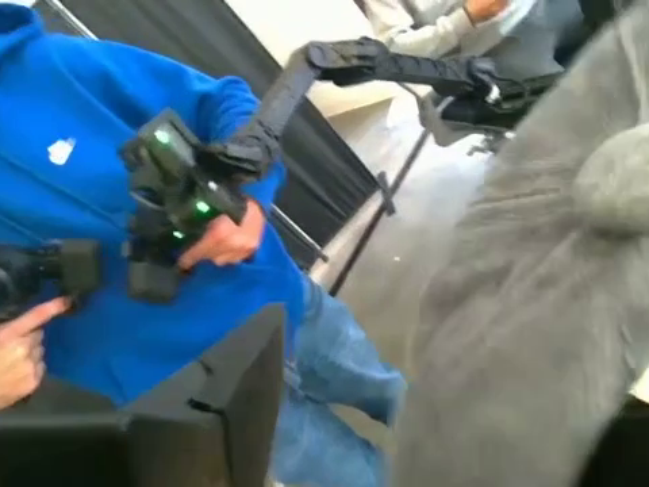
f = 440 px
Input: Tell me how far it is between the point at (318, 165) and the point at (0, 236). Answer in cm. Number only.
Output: 213.7
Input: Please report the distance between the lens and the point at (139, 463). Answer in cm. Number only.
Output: 3.5
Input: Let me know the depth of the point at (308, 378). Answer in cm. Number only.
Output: 86.0
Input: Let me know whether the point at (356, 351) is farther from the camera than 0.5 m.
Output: yes
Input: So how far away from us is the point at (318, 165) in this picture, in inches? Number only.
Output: 102.9
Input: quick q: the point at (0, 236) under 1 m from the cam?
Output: yes
